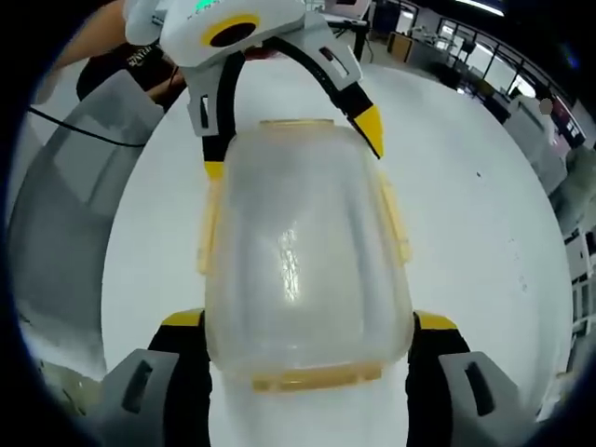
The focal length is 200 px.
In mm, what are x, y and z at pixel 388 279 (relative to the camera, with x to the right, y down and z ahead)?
(46, 29, 99)

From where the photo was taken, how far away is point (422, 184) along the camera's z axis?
0.216 m

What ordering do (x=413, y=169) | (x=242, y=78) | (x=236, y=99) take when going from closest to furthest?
(x=413, y=169) < (x=236, y=99) < (x=242, y=78)

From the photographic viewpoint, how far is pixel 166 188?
0.199 metres

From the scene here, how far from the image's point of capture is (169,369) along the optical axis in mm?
45

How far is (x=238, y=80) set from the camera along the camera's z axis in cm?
34.0

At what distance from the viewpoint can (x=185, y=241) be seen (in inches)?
6.75

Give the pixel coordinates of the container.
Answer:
[303,251]

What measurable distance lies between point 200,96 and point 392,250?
0.551 feet

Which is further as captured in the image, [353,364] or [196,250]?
[196,250]

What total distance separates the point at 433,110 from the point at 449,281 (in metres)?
0.399

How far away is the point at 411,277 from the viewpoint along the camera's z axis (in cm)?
16.5

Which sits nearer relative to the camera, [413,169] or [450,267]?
[450,267]

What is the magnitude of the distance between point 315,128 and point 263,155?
0.161 feet

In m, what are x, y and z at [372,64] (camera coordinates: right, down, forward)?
(0.219, -0.527, 0.451)

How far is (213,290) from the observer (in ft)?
0.307

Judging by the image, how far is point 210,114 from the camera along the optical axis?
0.117 metres

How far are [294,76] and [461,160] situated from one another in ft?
1.247
